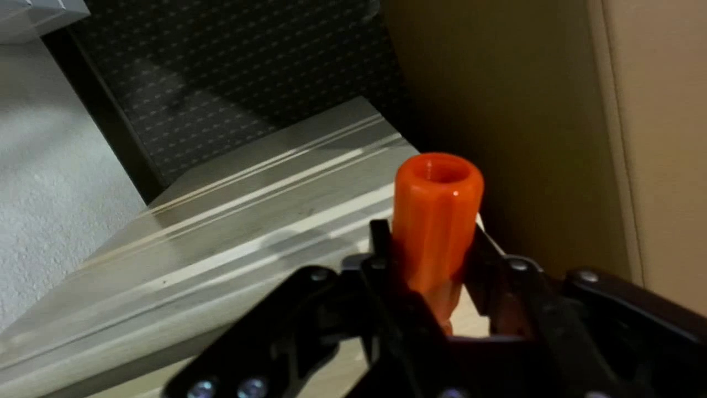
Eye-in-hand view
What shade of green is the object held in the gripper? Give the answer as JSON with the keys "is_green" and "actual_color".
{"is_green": false, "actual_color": "orange"}

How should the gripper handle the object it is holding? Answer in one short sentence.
Keep a firm, even grip on its sides and move it slowly so it doesn't slip or knock into anything nearby.

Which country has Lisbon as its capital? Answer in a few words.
Portugal

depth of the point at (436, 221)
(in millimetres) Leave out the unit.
132

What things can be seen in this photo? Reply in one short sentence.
A black gripper holding an orange, roughly cylindrical object, a pale ridged surface, a dark patterned surface, a white textured surface and a brown panel.

